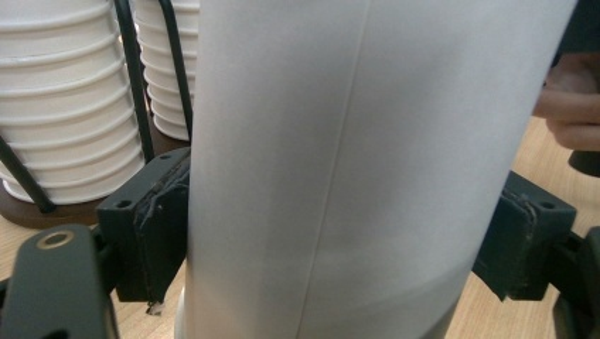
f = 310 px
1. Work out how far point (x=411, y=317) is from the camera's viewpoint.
around 6.6 centimetres
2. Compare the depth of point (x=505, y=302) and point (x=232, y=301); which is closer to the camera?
point (x=232, y=301)
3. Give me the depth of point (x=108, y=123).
around 17.8 centimetres
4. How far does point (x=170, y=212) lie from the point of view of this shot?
around 7.8 centimetres
